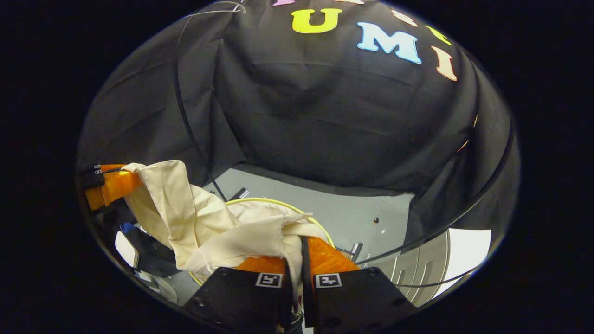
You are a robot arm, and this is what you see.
Q1. Between the surface at (171, 155) and the smooth grey floor at (371, 204), what's closest to the camera?
A1. the surface at (171, 155)

Q2. Give me the depth of the surface at (336, 156). Roughly is fine.
A2. roughly 84 cm

Q3. How far is the surface at (299, 126) to the smooth grey floor at (371, 204)? Roughly is fine.
A3. roughly 75 cm

Q4. What's the depth of the surface at (256, 191) in this frame? Roughly is fine.
A4. roughly 98 cm

